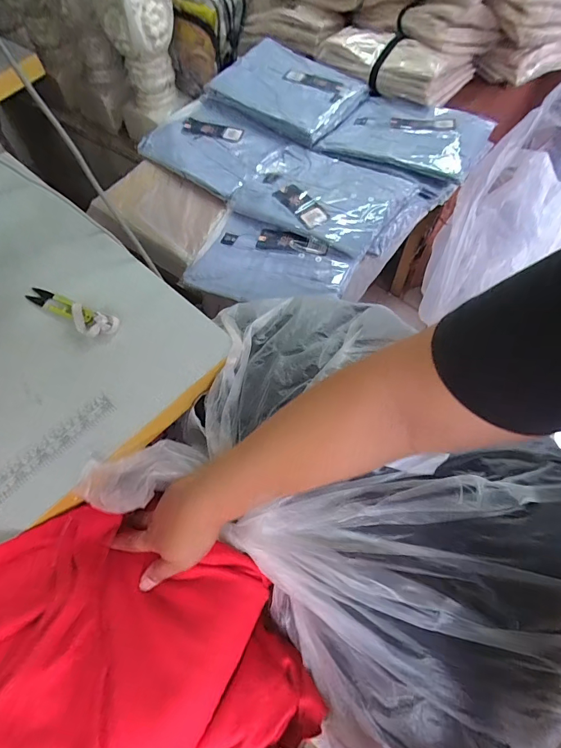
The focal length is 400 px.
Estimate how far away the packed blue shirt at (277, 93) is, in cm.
84.8
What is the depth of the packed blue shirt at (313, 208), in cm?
69.7
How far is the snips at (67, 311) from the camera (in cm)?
47.2
